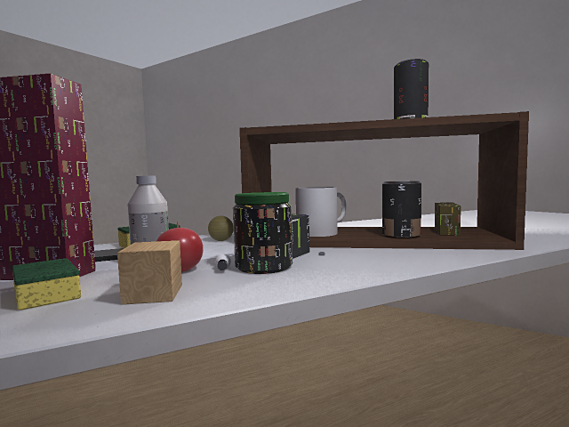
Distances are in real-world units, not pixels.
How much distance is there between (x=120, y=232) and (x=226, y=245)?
0.740ft

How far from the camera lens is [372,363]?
2.080 metres

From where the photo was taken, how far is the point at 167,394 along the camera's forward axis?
1828 millimetres

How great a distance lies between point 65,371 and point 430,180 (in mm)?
2767

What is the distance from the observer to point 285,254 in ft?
1.702

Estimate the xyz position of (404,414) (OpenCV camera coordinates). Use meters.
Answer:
(0.544, 0.916, 1.623)

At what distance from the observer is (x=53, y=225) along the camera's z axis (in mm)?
492

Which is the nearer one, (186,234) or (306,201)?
(186,234)

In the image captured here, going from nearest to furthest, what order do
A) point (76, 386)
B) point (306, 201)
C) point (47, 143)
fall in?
point (47, 143) < point (306, 201) < point (76, 386)

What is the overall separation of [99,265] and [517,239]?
0.716 metres

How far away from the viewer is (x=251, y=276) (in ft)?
1.644

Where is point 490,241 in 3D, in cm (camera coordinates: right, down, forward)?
(36.7, 5.0, 63.6)

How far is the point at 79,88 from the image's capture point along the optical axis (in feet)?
1.716

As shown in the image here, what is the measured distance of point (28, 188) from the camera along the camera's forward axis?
492 mm

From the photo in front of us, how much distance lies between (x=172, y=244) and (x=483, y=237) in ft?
1.883

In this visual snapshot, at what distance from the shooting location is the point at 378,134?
29.77 inches

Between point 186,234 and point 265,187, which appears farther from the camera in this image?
point 265,187

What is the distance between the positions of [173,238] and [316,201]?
321mm

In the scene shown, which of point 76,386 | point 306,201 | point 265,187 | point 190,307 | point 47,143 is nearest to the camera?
point 190,307

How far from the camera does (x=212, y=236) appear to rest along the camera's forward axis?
779 mm

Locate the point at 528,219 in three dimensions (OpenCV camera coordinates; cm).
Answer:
(71.0, 1.7, 103.8)

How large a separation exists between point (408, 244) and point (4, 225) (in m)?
0.645
